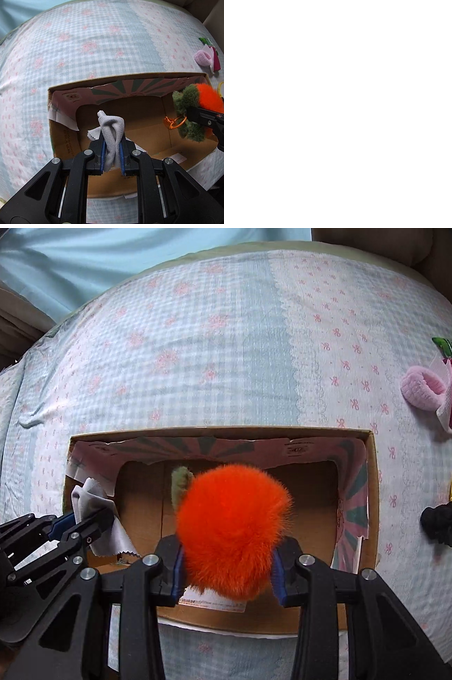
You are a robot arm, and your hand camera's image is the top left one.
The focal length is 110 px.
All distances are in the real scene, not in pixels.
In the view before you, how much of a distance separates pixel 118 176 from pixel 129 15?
503 mm

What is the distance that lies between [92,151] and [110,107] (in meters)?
0.16

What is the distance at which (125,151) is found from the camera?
8.3 cm

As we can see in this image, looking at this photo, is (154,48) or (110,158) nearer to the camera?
(110,158)

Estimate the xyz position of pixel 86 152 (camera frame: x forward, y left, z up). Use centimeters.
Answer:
(7.9, 2.0, -3.2)

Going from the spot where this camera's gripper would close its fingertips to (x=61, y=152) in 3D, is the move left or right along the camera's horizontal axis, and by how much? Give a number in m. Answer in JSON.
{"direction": "left", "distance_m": 0.077}

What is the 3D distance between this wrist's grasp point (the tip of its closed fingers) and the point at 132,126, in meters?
0.11

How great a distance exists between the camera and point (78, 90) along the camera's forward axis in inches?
6.09

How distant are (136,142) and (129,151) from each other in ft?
0.50

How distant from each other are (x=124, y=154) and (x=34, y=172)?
0.31m

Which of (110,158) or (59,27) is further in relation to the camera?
(59,27)

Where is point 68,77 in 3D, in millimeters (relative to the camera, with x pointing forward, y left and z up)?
(245, 112, 87)

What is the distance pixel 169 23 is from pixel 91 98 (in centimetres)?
45.6

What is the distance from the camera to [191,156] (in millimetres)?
151

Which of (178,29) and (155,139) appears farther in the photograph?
(178,29)

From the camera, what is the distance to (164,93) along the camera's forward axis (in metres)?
0.22

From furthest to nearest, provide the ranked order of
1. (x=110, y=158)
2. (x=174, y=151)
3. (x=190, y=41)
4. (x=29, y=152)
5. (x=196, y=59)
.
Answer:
(x=190, y=41) → (x=196, y=59) → (x=29, y=152) → (x=174, y=151) → (x=110, y=158)

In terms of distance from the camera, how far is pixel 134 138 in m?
0.23

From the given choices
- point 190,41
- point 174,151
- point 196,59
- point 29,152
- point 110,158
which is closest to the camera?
point 110,158

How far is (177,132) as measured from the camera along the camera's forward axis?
9.13 inches

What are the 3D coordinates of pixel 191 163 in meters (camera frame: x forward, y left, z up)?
(0.133, -0.140, -0.096)

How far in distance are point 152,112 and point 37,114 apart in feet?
0.96

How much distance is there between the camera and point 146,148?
8.88 inches

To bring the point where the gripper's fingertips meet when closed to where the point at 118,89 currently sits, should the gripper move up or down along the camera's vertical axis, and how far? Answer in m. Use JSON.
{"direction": "up", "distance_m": 0.065}

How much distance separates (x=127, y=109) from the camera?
0.23 meters

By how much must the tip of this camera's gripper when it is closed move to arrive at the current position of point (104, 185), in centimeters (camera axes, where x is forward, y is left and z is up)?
(1.3, 1.2, -9.7)

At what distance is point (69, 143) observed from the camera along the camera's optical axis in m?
0.17
